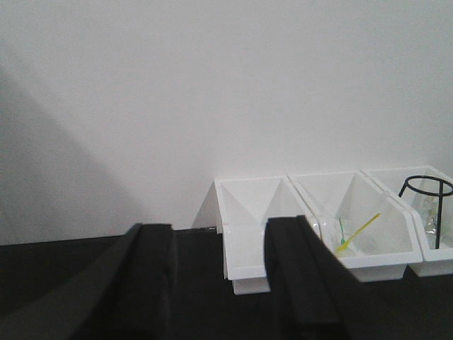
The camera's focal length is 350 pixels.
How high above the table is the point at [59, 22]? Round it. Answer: 17 inches
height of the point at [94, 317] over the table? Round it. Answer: 15 inches
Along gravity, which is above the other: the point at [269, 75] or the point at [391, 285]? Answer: the point at [269, 75]
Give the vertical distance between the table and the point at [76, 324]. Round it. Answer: 15 inches
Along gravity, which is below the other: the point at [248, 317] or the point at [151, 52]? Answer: the point at [248, 317]
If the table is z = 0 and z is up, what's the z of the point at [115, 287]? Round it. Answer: 15 inches
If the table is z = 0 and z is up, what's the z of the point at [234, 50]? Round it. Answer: 14 inches
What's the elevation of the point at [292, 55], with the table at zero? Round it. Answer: 14 inches
